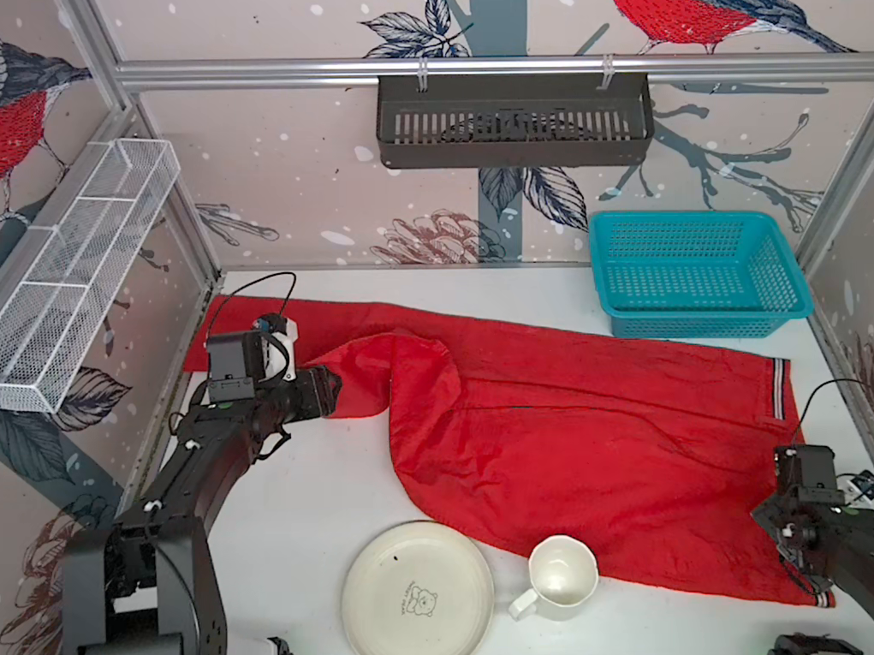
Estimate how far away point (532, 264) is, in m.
1.297
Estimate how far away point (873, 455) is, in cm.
99.6
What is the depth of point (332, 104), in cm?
104.6
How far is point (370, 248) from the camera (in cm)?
127.7
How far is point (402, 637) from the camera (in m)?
0.804
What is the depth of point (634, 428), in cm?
95.4
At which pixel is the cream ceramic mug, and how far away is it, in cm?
(564, 570), 81.7 cm
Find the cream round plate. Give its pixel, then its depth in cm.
(418, 601), 83.2 cm
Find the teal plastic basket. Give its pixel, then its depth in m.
(720, 272), 1.240 m
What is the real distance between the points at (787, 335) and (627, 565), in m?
0.525
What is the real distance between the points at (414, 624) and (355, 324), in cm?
53.2
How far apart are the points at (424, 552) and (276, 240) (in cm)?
70.5
